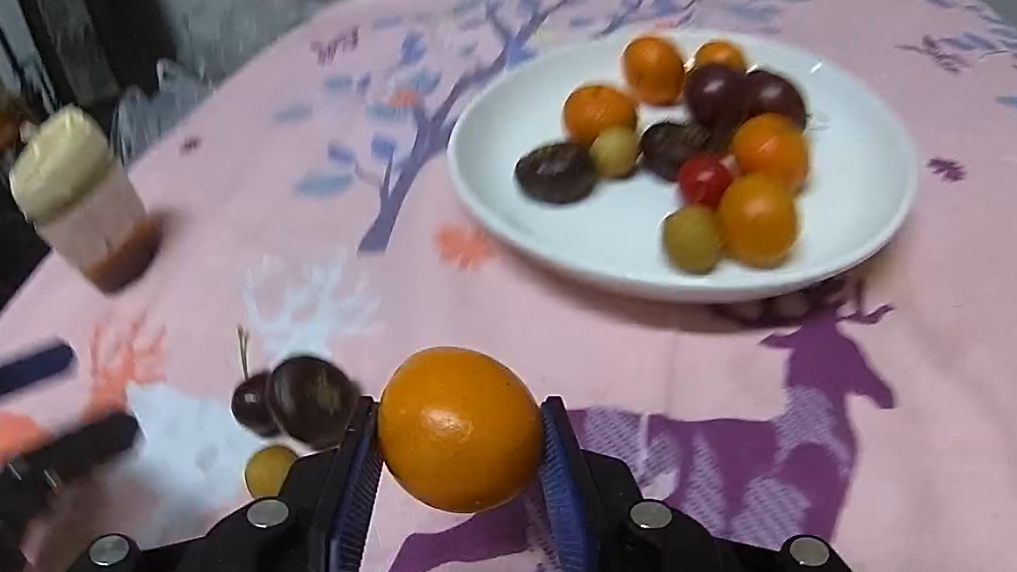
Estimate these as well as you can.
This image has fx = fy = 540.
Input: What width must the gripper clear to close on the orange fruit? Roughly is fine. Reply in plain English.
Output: From the image, the width of the orange fruit is estimated at 4 cm.
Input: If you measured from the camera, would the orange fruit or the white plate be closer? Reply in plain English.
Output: Measured from the camera, the closer of the orange fruit and the white plate is the orange fruit.
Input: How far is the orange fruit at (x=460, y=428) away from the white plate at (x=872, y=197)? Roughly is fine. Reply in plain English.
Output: Measured point to point, the orange fruit and the white plate are 24 cm apart.
